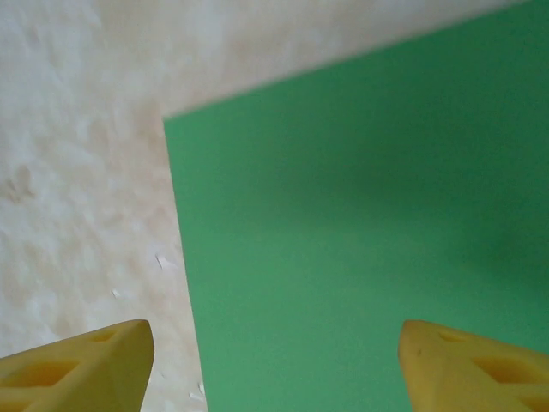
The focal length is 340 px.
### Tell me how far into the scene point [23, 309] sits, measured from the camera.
28.0 centimeters

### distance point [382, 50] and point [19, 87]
26.0 centimeters

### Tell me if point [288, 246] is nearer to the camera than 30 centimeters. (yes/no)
Yes

